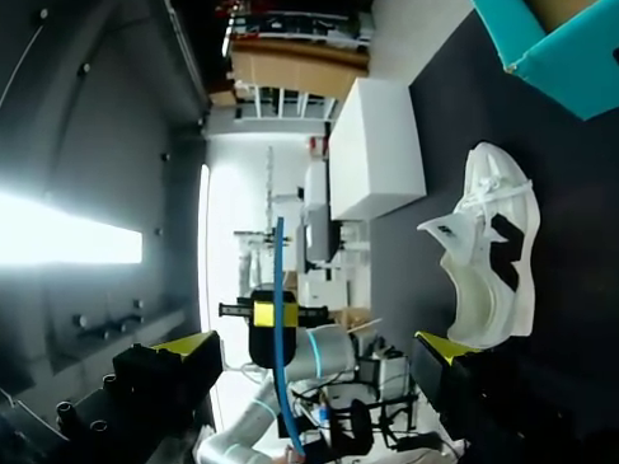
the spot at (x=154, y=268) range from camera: 416.0cm.
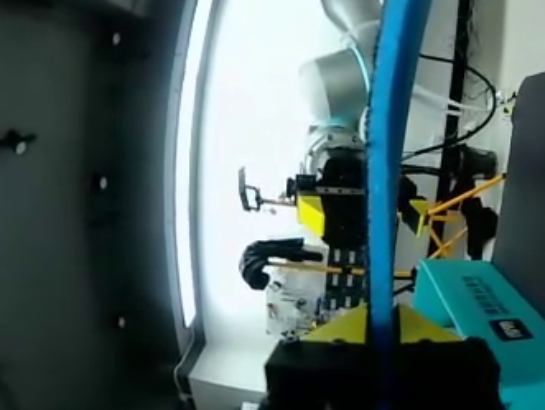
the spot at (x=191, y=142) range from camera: 333.0cm.
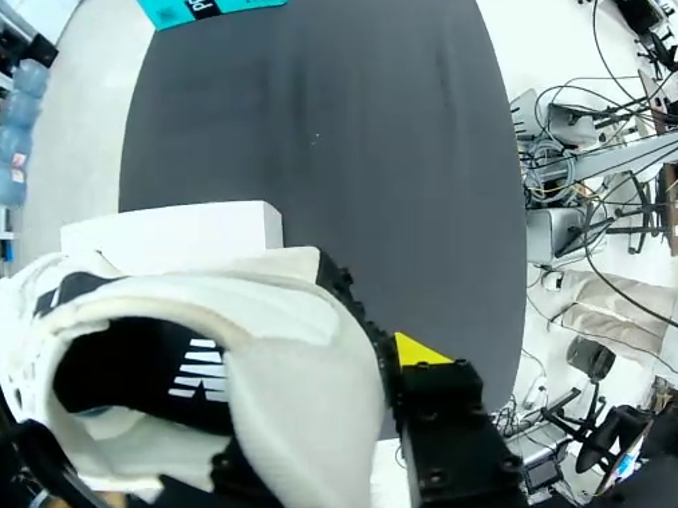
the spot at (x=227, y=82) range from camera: 37.2cm.
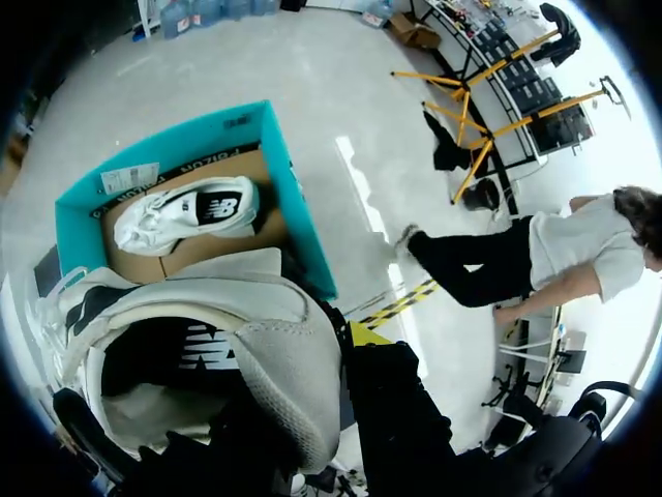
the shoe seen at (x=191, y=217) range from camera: 25.7cm.
